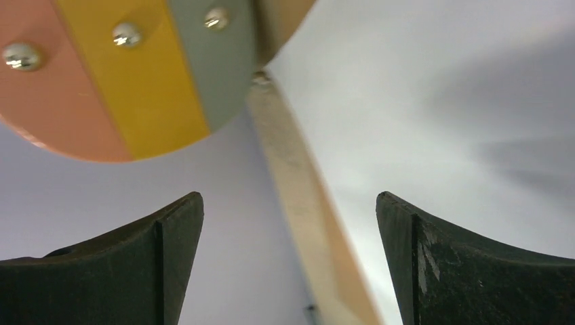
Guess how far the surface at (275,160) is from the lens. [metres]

0.455 metres

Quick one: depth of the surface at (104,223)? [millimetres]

446 millimetres

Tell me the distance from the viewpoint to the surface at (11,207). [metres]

0.395 metres

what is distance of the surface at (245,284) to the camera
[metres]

0.570 metres

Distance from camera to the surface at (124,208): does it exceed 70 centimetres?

no

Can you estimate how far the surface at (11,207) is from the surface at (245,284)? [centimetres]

38.0 centimetres

